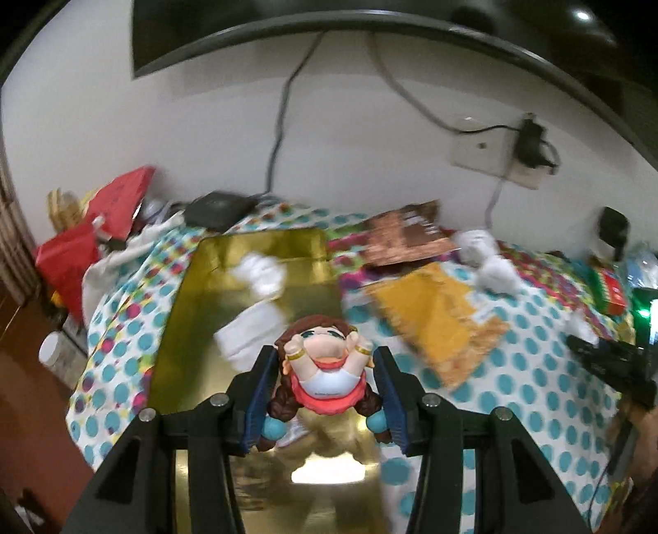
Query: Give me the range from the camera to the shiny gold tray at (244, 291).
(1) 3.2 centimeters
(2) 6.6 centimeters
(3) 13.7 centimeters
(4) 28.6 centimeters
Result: (4)
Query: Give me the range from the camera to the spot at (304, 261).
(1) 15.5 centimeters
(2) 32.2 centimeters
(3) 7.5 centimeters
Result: (2)
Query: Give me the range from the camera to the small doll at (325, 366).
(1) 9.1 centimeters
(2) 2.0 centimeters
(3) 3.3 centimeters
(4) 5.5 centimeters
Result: (1)
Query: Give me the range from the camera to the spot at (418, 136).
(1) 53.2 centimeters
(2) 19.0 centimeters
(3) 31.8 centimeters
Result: (3)
